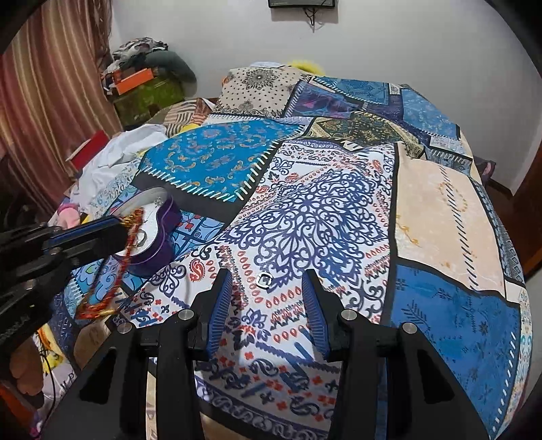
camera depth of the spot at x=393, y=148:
21.5 cm.
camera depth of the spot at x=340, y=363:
9.0 cm.
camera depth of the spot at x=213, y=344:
7.1 cm.
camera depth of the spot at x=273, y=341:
10.7 cm.
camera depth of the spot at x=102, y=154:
65.4 cm.
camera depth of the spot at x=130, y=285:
17.6 cm.
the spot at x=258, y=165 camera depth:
26.6 cm.
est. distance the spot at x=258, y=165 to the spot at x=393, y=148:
17.9 cm.
